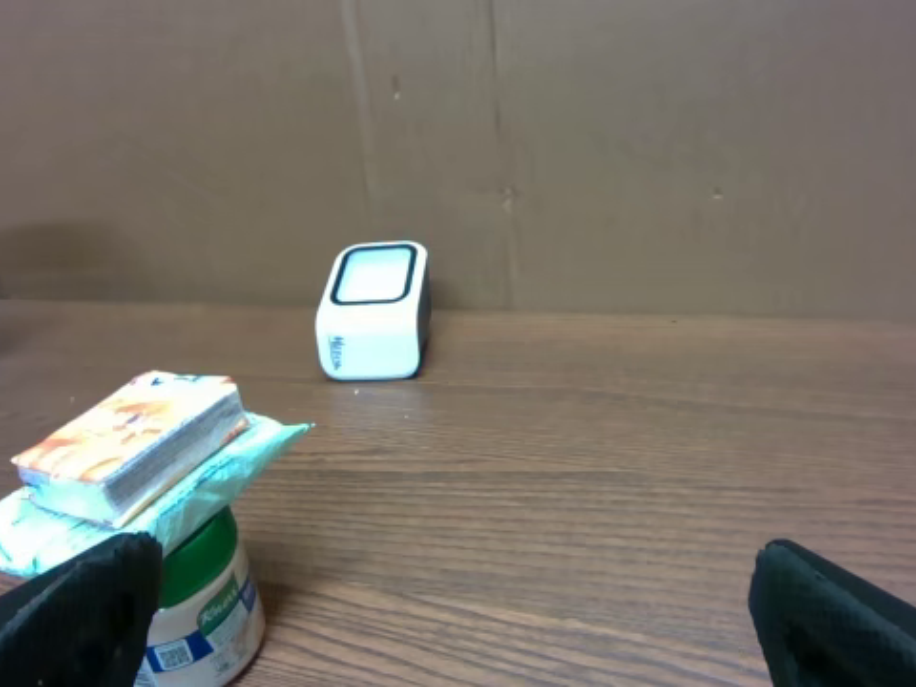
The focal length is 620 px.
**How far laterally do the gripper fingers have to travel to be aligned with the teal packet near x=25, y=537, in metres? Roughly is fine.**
left by 0.16

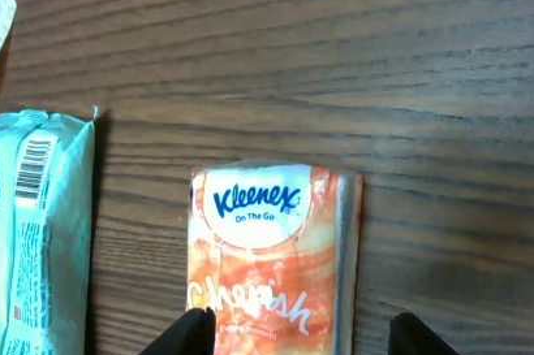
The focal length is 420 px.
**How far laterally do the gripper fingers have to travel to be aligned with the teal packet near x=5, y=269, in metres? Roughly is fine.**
left by 0.12

